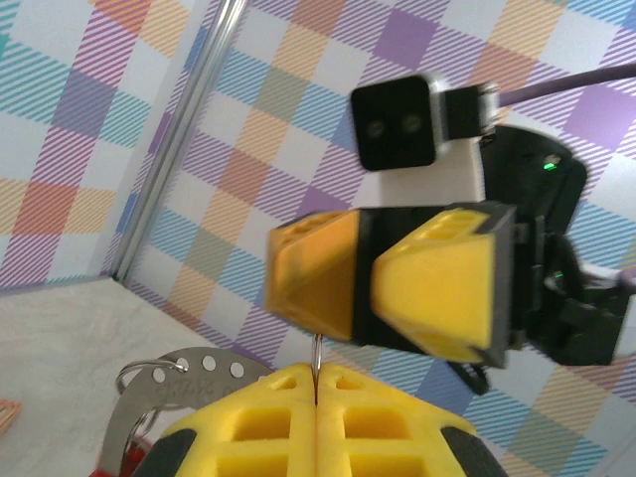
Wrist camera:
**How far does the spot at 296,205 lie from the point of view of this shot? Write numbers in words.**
Seven hundred sixty-four millimetres

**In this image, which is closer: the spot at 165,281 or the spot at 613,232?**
The spot at 613,232

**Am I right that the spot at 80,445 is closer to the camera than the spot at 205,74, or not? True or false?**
True

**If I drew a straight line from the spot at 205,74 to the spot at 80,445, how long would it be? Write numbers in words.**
Six hundred fifty-nine millimetres

